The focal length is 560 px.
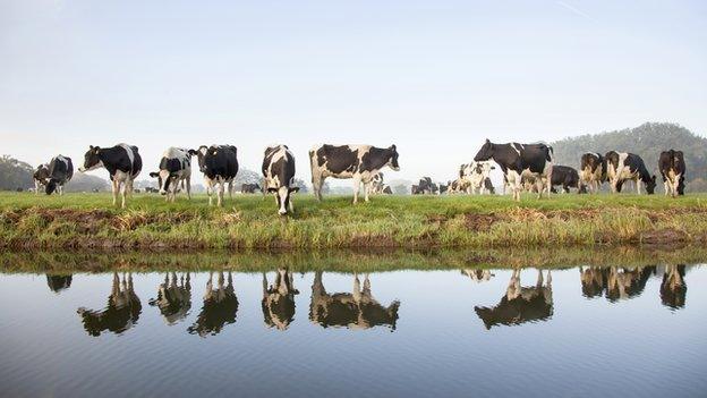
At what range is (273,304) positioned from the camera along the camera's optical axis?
40.5 ft

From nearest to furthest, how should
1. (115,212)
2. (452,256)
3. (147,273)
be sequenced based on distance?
(147,273) < (452,256) < (115,212)

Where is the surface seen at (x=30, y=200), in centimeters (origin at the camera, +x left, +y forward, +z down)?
(1443, 2489, 5)

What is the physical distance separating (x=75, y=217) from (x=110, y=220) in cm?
155

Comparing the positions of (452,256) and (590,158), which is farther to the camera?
(590,158)

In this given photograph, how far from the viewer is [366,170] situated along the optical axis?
83.5 ft

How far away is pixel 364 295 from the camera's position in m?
13.3

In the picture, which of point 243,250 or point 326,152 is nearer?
point 243,250

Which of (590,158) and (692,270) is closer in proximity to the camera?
(692,270)

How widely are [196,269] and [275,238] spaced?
15.6 ft

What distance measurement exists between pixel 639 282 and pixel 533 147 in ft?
44.6

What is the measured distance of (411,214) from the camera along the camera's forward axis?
75.7ft

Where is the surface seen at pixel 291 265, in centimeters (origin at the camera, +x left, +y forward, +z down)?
(191, 1723, 206)

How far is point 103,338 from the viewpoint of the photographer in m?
9.48

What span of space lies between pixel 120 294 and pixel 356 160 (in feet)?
45.6

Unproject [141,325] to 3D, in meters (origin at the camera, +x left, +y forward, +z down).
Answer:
(3.95, 10.38, 2.36)

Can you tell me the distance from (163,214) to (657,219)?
2049 cm

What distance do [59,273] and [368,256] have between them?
9489 millimetres

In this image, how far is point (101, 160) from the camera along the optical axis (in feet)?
78.0

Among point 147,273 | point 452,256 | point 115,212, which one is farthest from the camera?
point 115,212

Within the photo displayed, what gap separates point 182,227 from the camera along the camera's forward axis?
70.1 ft

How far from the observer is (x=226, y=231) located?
69.2 ft

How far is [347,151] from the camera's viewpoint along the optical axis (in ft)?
83.6
